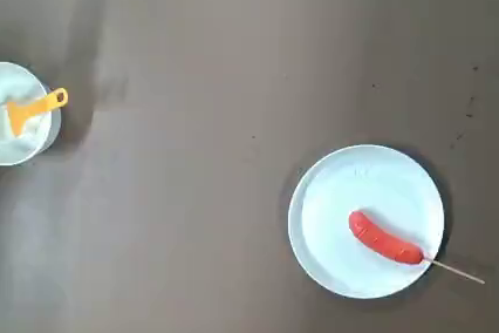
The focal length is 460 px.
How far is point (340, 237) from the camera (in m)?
0.553
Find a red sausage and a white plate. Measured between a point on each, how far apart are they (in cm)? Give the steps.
Red sausage: at (402, 251), depth ≈ 52.3 cm
White plate: at (376, 179), depth ≈ 54.3 cm
Offset across the image ≈ 8.7 cm
Depth offset = 54.3 - 52.3 = 2.0 cm
Straight-line distance = sqrt(offset across the image^2 + depth offset^2) = sqrt(8.7^2 + 2.0^2) = 8.9 cm
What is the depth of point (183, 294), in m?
0.572
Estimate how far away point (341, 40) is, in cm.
53.6
